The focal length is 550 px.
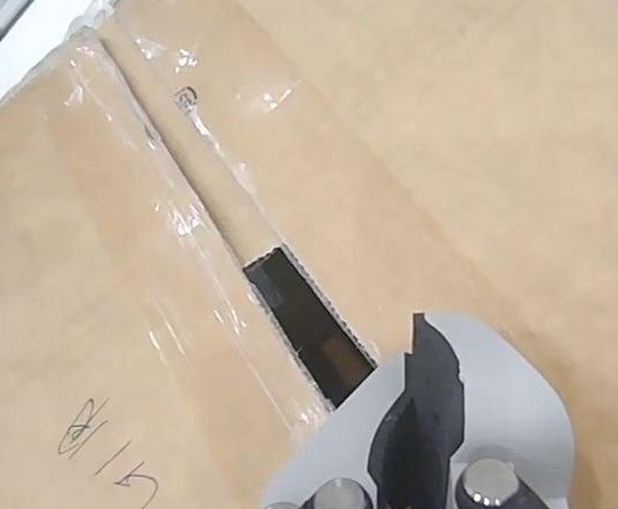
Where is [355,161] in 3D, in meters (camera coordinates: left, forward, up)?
(-0.011, 0.155, 0.024)

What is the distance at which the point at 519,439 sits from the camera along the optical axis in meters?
0.085

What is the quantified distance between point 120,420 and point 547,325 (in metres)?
0.108

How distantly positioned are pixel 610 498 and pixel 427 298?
6.1 cm

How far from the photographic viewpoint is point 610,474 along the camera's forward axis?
3.88 inches

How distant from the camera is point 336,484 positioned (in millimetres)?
82

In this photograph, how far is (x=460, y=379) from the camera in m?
0.094

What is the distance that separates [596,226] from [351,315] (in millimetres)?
63

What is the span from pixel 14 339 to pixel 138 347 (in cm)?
4.4

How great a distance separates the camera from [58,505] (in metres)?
0.139

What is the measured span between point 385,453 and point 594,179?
0.270 feet

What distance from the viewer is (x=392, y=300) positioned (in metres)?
0.134

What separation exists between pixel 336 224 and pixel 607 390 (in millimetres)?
80

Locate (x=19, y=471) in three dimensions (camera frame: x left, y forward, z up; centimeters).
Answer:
(7.6, 14.9, -5.7)

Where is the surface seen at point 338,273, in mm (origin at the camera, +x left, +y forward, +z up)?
(-6, 143, -5)

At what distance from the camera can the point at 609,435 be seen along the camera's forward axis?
102mm

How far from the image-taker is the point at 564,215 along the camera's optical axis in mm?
125

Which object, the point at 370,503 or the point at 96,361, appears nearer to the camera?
the point at 370,503

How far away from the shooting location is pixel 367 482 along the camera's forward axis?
88mm
